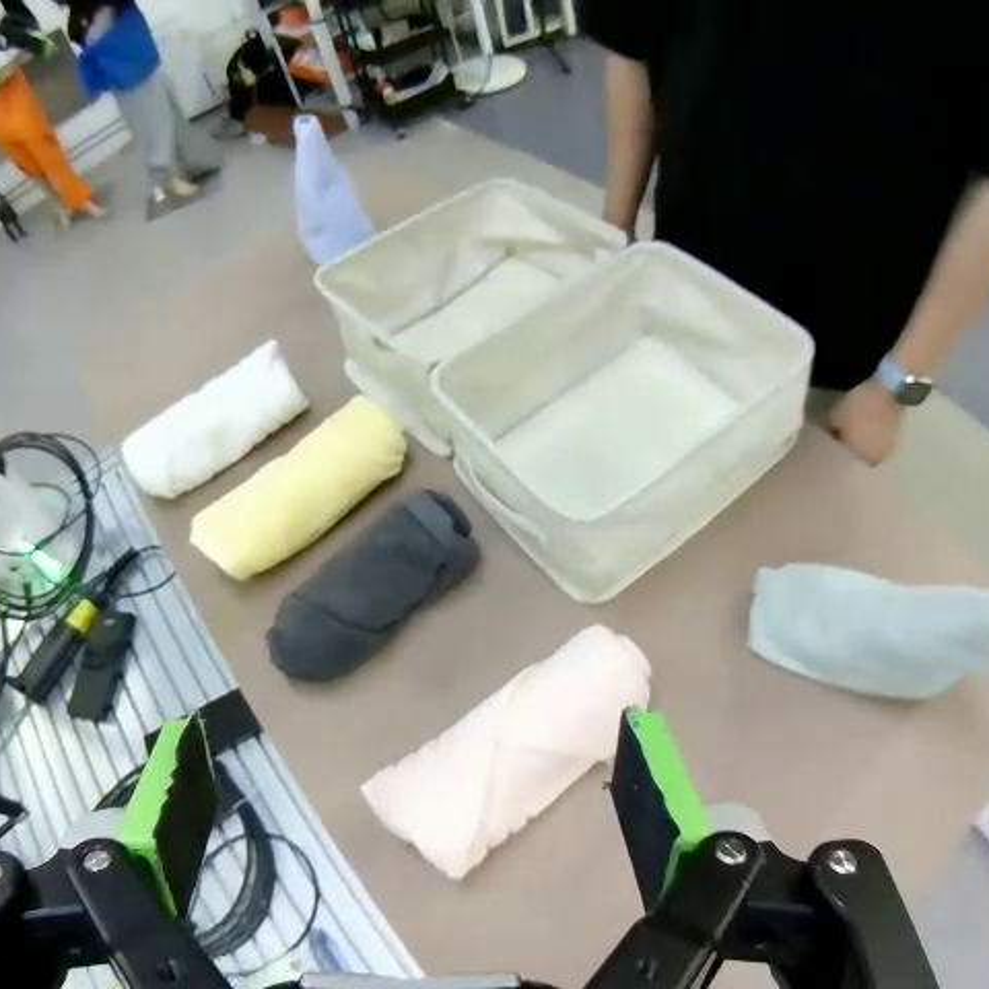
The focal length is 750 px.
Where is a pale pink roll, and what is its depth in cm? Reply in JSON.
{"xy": [472, 783], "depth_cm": 49.9}
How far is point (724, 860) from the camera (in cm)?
9.2
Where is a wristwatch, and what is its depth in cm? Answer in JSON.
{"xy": [907, 386], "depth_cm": 64.6}
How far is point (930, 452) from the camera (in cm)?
158.7
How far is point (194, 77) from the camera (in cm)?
352.7
